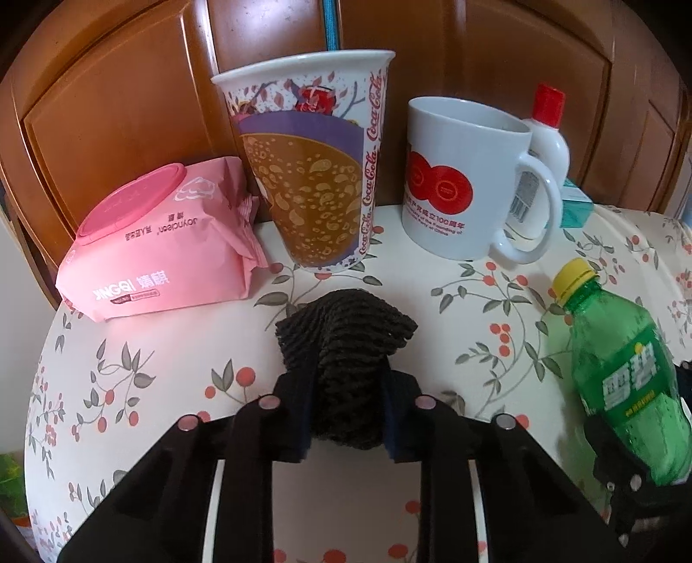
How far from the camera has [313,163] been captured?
107 mm

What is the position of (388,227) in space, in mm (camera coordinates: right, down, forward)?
(36, -46, 200)

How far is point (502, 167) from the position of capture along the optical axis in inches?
4.61

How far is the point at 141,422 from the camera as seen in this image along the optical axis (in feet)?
0.367

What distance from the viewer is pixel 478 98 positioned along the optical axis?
150 mm

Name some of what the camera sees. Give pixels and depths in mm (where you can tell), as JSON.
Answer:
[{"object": "Coca-Cola paper cup", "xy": [312, 173], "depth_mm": 112}, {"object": "black foam mesh sleeve", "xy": [346, 342]}, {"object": "white mug", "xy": [462, 182], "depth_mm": 130}]

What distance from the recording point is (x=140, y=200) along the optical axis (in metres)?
0.124

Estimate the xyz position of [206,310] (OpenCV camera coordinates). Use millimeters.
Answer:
(-90, 15, 161)

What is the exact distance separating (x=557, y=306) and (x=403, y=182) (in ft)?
0.507

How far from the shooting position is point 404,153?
0.184 metres

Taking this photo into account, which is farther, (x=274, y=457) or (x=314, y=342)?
(x=314, y=342)

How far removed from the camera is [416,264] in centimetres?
17.4

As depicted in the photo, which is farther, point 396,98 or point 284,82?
point 396,98

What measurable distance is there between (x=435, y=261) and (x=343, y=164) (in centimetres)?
9.7

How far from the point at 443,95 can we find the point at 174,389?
0.882 feet

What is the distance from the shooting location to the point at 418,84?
143mm

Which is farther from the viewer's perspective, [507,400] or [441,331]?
[441,331]

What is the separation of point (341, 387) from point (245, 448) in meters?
0.043
